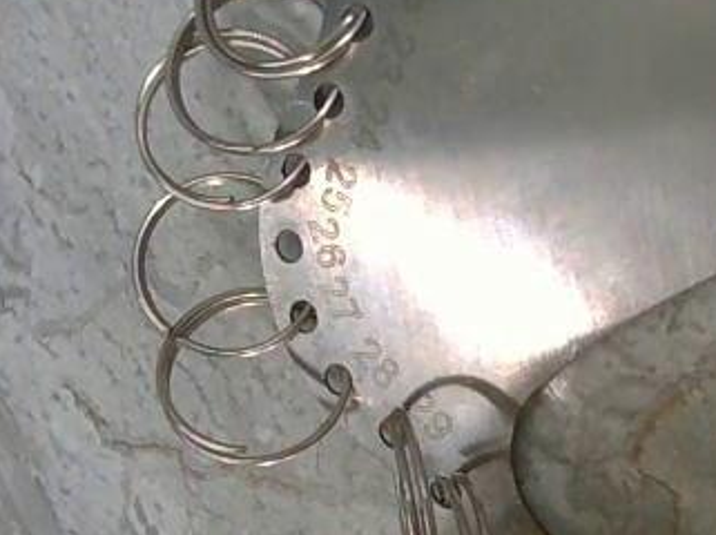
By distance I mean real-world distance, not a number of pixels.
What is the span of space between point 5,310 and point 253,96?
6.3 cm

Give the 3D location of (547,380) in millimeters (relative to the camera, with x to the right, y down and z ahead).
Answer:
(22, 13, 99)

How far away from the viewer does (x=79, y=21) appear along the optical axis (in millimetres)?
133

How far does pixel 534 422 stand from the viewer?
0.331ft

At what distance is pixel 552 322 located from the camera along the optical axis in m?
0.098

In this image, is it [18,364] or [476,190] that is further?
[18,364]

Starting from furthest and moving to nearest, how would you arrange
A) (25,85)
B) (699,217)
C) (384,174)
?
1. (25,85)
2. (384,174)
3. (699,217)

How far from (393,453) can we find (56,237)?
6.5 cm

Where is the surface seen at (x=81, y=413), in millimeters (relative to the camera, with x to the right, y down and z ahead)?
(-43, 23, 146)

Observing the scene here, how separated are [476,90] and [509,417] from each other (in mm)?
39

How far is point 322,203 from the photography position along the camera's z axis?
4.36 inches

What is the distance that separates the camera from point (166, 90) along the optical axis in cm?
12.6

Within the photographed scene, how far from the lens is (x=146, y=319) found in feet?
0.441

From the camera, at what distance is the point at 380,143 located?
0.107m

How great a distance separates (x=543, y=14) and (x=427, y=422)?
0.051 meters

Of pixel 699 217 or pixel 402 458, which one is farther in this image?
pixel 402 458

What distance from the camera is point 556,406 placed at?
0.099 meters

